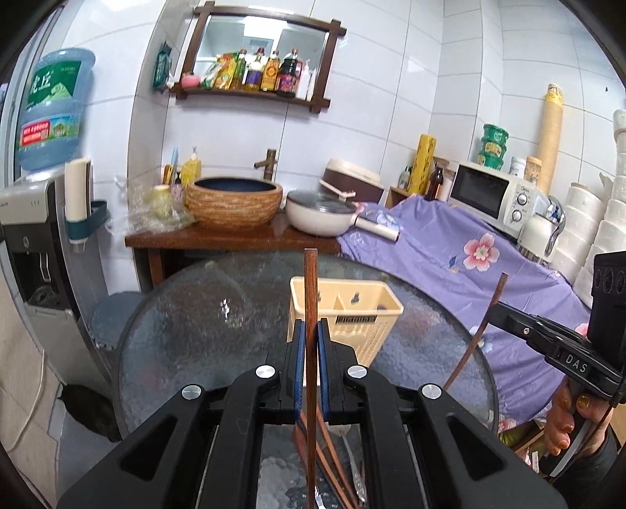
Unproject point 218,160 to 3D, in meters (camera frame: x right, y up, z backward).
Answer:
(-0.453, 0.497, -1.024)

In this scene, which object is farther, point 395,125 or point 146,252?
point 395,125

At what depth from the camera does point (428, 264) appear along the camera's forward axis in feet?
2.769

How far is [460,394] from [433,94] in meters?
1.620

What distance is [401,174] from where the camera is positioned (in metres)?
1.340

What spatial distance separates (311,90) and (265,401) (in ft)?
4.009

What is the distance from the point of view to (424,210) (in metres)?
1.075

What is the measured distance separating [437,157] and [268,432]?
4.538ft

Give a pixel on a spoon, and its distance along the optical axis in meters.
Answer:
(354, 461), 0.230 meters

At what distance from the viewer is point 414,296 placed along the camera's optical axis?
2.134ft

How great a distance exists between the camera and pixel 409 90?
3.523 feet

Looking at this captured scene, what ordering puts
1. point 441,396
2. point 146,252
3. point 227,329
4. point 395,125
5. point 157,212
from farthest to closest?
point 395,125
point 146,252
point 157,212
point 227,329
point 441,396

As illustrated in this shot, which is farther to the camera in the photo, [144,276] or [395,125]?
[395,125]

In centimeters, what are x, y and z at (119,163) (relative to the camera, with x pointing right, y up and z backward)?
(-64.9, 33.8, -55.9)

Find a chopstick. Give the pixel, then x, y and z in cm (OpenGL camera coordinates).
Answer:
(310, 313), at (-0.1, -2.5, -12.1)

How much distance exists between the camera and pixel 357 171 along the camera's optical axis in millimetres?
1038

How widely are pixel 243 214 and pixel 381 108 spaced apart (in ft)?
3.267

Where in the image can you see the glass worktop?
[187,333]

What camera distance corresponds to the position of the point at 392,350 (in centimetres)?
44.3

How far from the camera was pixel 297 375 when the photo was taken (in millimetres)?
81
